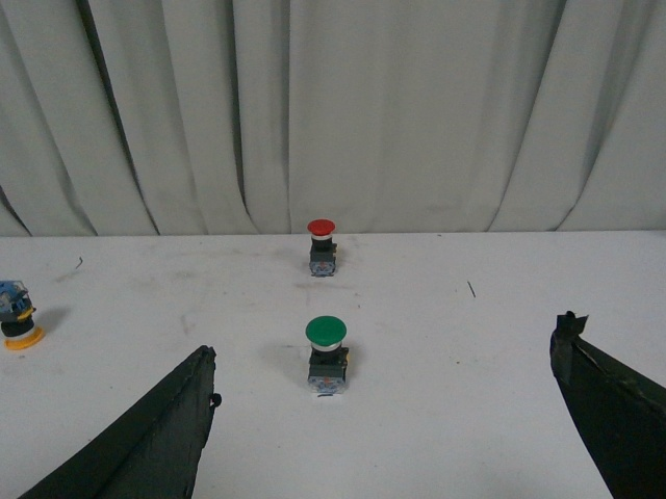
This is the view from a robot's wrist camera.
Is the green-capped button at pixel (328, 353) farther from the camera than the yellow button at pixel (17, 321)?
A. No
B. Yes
A
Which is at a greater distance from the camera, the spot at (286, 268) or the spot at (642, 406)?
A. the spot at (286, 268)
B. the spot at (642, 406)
A
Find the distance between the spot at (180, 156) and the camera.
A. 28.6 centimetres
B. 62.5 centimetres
B
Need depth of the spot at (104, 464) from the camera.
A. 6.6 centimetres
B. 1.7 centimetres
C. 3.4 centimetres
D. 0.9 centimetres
A
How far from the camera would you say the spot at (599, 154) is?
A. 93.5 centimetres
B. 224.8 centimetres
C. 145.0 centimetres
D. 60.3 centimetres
D
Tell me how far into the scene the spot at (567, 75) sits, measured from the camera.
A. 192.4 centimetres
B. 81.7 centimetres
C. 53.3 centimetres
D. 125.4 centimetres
C
